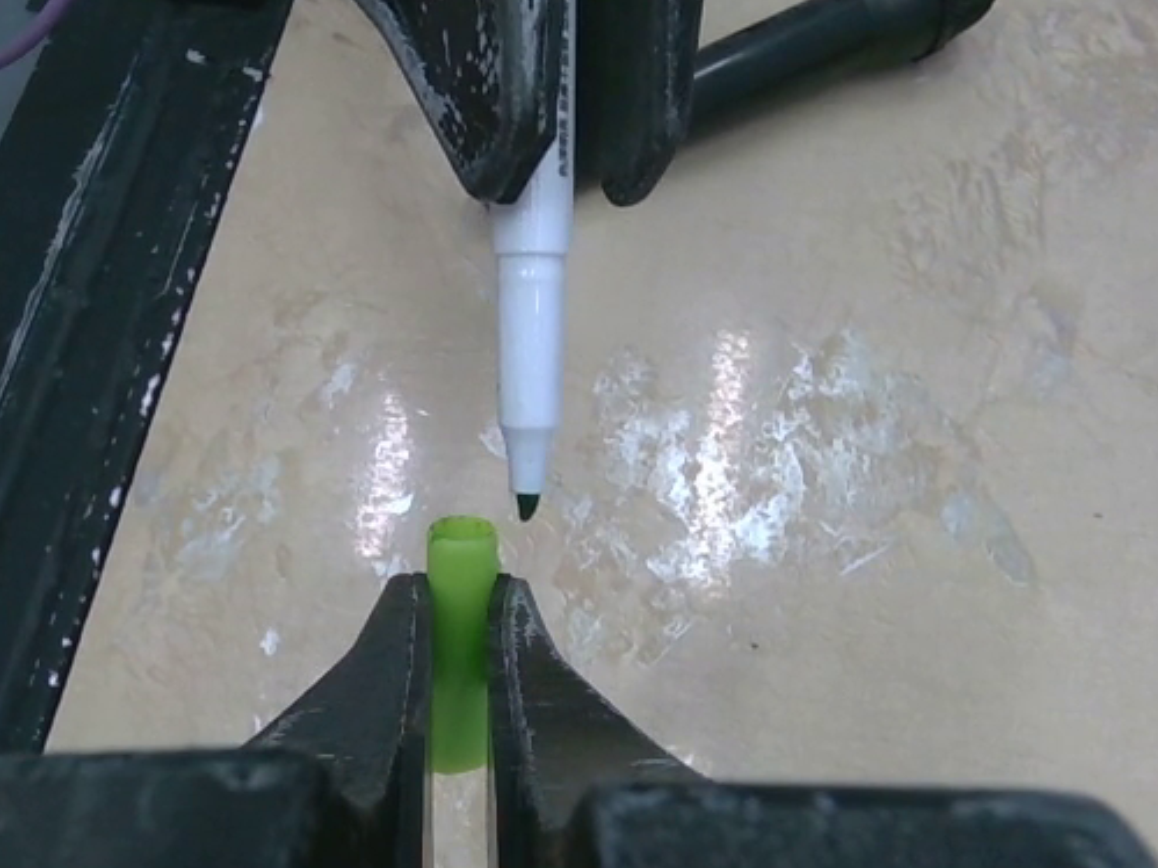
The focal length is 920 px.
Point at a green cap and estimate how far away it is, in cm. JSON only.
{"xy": [460, 592], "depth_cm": 13.5}
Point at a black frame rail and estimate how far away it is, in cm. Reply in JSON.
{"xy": [61, 384], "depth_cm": 36.9}
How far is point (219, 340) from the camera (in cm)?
37.7
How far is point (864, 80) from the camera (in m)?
0.403
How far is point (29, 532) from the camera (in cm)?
34.8
